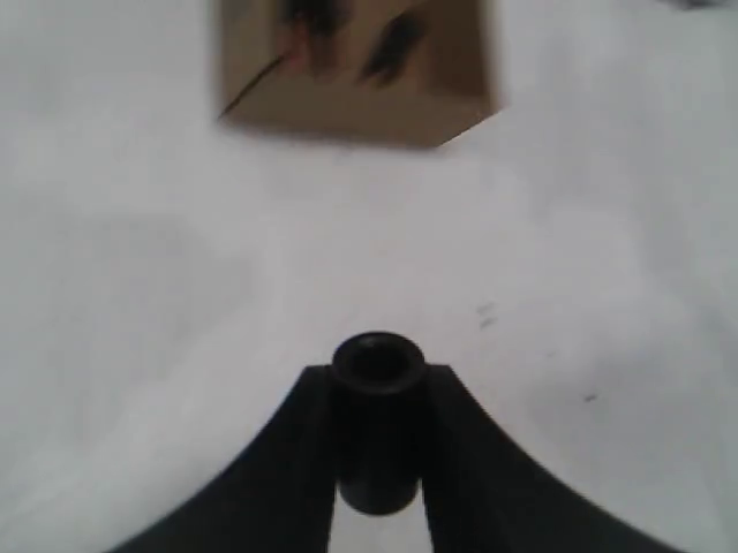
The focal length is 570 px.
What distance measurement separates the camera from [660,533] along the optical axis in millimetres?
446

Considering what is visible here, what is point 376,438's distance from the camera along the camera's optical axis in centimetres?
10.4

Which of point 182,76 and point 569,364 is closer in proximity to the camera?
point 182,76

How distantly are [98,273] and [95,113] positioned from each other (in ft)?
0.257

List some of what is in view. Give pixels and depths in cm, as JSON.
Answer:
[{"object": "cardboard box", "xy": [358, 110], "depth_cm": 32.5}, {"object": "black sleeve", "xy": [375, 449], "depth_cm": 10.6}]

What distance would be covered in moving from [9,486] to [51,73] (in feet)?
0.577

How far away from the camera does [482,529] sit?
6.3 cm

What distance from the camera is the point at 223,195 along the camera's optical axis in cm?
30.1

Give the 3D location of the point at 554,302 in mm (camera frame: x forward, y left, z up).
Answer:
(470, -152, -42)

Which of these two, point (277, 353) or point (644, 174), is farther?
point (644, 174)

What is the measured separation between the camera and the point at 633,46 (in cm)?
65.1

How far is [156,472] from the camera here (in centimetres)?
23.7

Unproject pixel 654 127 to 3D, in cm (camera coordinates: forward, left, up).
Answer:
(64.3, -31.8, 14.0)

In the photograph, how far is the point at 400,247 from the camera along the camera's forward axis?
37.6 centimetres

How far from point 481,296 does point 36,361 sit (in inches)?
11.17

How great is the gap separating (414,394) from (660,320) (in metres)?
0.527

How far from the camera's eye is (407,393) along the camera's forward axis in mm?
101

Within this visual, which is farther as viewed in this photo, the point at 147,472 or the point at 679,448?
the point at 679,448
